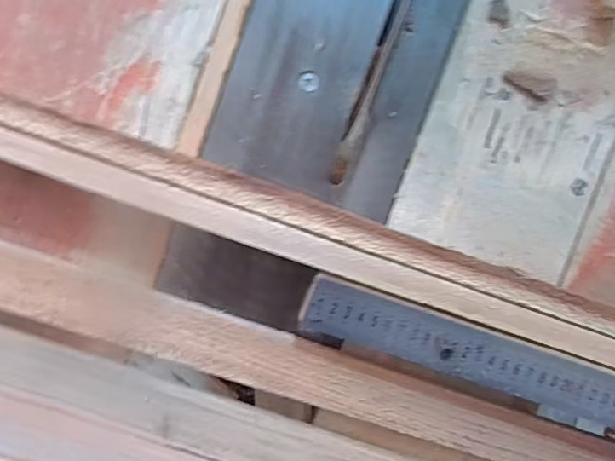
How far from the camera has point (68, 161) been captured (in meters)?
0.344

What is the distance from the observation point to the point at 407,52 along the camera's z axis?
0.418 meters

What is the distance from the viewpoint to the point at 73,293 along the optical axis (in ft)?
1.208

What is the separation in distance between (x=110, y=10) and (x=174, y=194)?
5.93 inches

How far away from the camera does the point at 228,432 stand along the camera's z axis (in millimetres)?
377

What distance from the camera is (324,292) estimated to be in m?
0.364

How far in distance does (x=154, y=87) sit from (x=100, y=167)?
0.269ft

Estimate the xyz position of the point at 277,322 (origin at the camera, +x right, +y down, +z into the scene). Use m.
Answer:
(-0.023, 0.071, 0.401)

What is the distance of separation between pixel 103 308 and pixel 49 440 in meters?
0.100

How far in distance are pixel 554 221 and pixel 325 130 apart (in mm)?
195

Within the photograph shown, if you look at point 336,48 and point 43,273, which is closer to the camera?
point 43,273

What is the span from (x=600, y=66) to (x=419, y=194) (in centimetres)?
17.3

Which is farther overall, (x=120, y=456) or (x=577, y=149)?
(x=577, y=149)

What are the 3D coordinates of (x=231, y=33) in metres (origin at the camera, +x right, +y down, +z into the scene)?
(-0.056, -0.142, 0.401)

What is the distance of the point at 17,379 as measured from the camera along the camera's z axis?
36.2 centimetres

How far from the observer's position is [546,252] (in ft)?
1.389

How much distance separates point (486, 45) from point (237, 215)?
0.235 m

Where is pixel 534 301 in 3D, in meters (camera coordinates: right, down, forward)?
(0.160, 0.051, 0.375)

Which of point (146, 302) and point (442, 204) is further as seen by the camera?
point (442, 204)

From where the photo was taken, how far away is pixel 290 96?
408 mm

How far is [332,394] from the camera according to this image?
0.388 m
